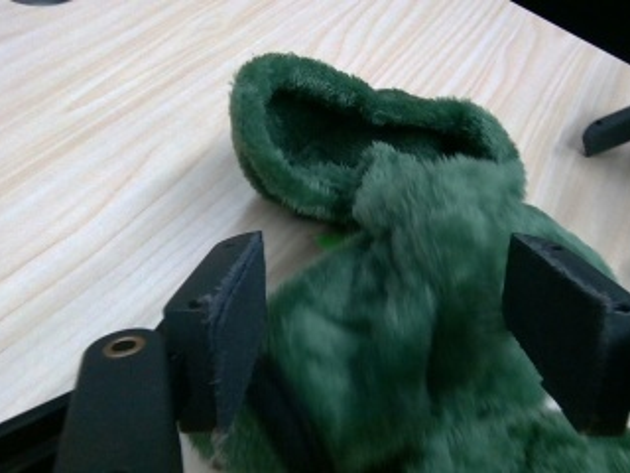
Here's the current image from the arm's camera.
What's the camera's distance to the surface at (207,284)? -> 3.1 inches
Not the pixel distance, the real one: how far is the surface at (613,182) from the surface at (270,211)? -> 8.3 inches
distance camera the surface at (613,182) -> 9.8 inches
Tell me: the surface at (396,332) or the surface at (436,113), which is nearer the camera? -> the surface at (396,332)
